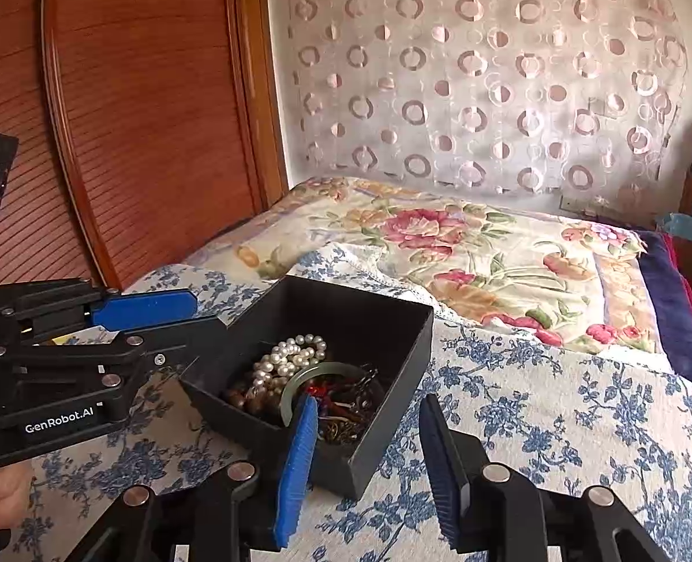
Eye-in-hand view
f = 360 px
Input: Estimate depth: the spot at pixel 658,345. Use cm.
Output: The spot at pixel 658,345 sits about 56.9 cm away.
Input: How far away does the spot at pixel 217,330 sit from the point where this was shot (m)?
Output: Around 0.160 m.
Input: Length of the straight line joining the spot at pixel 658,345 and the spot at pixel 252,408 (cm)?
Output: 85.3 cm
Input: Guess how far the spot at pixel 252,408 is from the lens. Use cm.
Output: Maybe 22.2 cm.
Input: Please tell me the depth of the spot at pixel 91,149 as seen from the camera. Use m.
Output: The camera is 0.706 m from the spot at pixel 91,149.
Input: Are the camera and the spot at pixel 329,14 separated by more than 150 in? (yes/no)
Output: no
